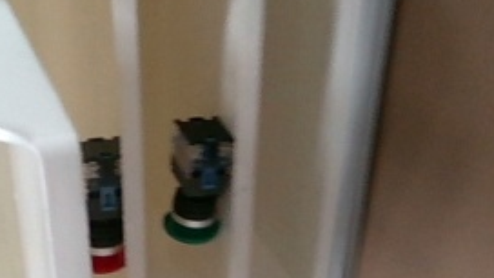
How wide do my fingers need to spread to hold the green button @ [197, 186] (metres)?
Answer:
0.034 metres
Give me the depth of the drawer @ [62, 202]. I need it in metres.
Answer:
0.203 metres
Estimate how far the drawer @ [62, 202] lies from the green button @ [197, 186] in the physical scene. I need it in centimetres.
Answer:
23.6 centimetres
